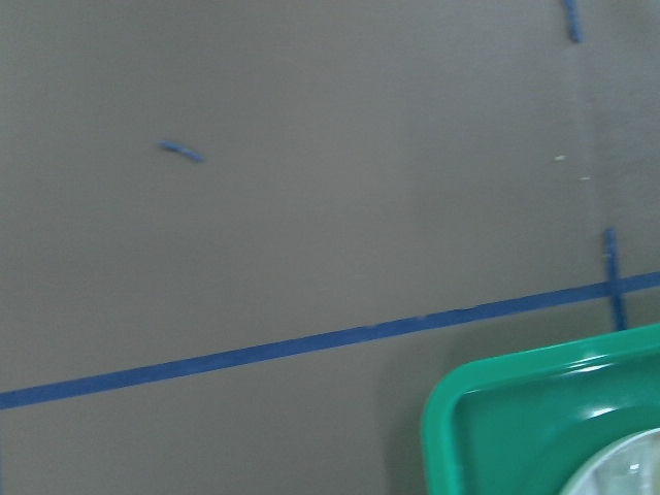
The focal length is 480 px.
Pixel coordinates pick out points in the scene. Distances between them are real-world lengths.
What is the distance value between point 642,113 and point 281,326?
291 mm

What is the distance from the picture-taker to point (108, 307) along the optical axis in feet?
0.954

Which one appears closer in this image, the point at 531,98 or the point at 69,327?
the point at 69,327

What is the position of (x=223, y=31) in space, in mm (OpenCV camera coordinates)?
(-69, -141, 308)

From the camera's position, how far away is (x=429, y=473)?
0.278m

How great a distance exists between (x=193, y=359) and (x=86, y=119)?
0.534 feet

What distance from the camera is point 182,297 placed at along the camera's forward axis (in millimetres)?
296

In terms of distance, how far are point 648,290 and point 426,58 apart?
0.717ft

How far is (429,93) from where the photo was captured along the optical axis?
1.048 ft

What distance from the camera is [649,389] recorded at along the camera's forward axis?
30.5cm

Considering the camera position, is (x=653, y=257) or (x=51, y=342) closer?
(x=51, y=342)

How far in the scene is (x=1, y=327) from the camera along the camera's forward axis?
0.931ft

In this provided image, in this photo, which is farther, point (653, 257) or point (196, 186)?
point (653, 257)

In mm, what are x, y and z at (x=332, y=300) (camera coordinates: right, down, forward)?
(2, 32, 304)

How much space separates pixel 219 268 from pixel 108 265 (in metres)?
0.066

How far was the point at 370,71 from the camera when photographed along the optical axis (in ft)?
1.038

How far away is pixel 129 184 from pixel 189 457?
0.171m

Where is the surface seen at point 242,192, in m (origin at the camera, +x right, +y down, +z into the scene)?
(-0.055, -0.036, 0.303)

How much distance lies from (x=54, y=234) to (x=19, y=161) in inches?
1.96

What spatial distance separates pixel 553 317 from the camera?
1.042ft

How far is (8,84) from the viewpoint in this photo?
29.3 centimetres
